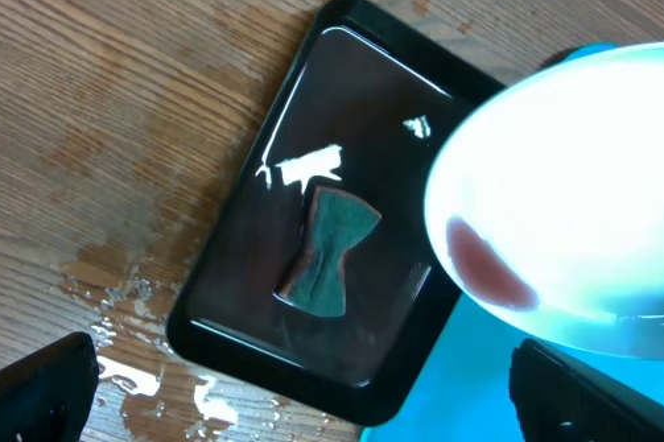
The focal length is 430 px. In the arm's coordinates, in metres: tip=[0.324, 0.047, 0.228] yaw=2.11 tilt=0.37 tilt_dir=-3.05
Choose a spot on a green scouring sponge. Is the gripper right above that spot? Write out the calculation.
Green scouring sponge: at (343, 219)
Spot straight below the gripper: (252, 212)
Gap right in the picture ≈ 0.064 m
Gap up in the picture ≈ -0.002 m
Picture right, in the arm's axes = (cos(yaw), sin(yaw)) = (cos(2.11), sin(2.11)) = (-0.513, 0.858)
Picture up, in the arm's axes = (-sin(yaw), cos(yaw)) = (-0.858, -0.513)
Move = gap right × picture right + gap up × picture up = 0.064 × (-0.513, 0.858) + (-0.002) × (-0.858, -0.513) = (-0.031, 0.056) m
Target = tip + move = (0.324, 0.047) + (-0.031, 0.056) = (0.293, 0.103) m
Length of the move = √((-0.031)² + 0.056²) = 0.064 m
Lined up (within 0.02 m)? 0.064 ≥ 0.02, so no
